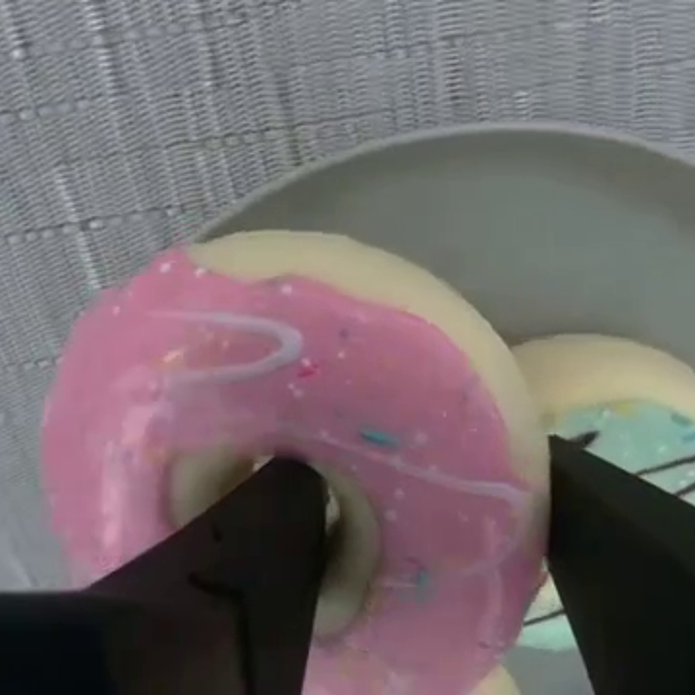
1. For alignment with the green-white donut at (639, 454), what lateral step should the arm take?
right 4.6 cm
2. the 3d offset from hand to the pink donut at (302, 417) in hand frame
left 2.0 cm, up 1.8 cm and back 2.1 cm
3. how far forward must the claw go to be level with the green-white donut at (639, 454)
1.9 cm
